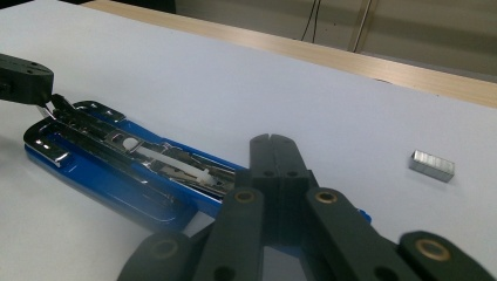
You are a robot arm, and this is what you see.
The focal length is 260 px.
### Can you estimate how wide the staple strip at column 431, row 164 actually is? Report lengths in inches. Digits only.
0.5

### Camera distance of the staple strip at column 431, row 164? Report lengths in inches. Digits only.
6.6

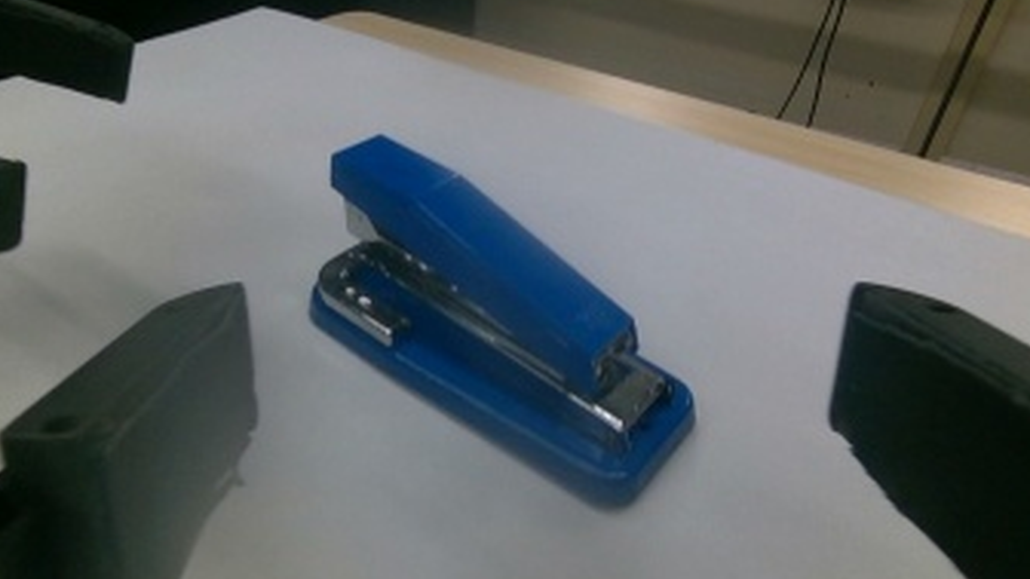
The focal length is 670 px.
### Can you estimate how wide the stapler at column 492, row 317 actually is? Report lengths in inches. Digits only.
2.3

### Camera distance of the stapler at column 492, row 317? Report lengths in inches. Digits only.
7.7

